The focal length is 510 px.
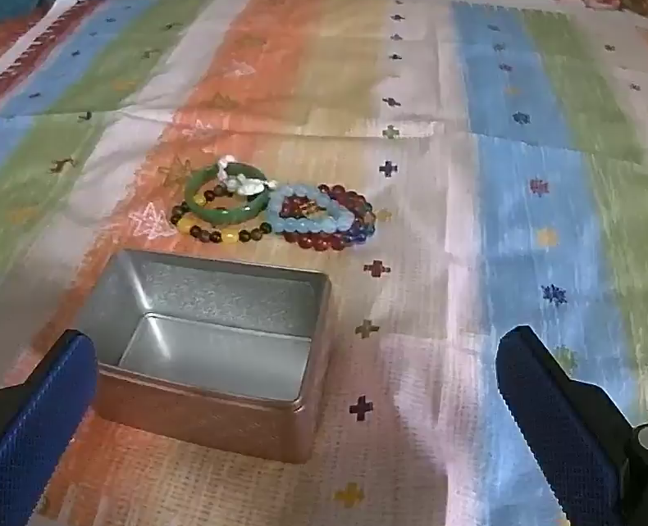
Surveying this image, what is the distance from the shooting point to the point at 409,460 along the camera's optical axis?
0.267 meters

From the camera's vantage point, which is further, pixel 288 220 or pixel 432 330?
pixel 288 220

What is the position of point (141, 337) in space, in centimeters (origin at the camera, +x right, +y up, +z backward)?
(-12.6, -5.4, -33.3)

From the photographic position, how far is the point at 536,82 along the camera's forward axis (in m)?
0.547

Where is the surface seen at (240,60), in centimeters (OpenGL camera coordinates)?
(-10.4, 25.3, -59.0)

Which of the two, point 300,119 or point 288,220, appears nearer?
point 288,220

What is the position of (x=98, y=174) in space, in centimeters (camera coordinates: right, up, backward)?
(-21.8, 8.2, -45.0)

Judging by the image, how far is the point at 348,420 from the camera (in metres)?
0.296

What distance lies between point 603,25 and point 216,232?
703mm

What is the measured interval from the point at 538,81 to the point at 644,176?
0.620 ft

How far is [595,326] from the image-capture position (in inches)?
13.16

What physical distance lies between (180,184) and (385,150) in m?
0.193

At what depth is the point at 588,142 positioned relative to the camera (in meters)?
0.470

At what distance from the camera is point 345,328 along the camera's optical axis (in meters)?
0.339

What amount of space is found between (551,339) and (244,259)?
23.8 centimetres

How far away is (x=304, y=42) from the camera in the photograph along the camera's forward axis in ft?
2.022

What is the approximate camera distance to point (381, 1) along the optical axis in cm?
69.9

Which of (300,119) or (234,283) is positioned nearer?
(234,283)

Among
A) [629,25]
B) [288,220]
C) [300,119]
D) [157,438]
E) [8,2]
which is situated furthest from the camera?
[8,2]

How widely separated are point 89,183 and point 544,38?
0.629 meters

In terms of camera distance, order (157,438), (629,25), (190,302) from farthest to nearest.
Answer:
(629,25), (190,302), (157,438)

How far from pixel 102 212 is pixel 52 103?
0.816 ft

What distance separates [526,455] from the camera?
0.275 meters
